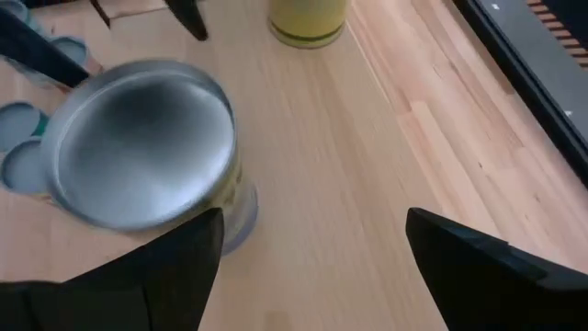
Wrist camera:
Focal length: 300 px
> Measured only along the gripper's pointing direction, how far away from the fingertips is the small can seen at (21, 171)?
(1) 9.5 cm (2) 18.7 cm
(2) 18.7 cm
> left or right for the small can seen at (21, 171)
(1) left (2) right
(1) left
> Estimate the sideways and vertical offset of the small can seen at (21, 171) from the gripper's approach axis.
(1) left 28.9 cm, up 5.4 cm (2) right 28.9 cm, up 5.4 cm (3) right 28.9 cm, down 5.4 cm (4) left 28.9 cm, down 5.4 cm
(4) left 28.9 cm, down 5.4 cm
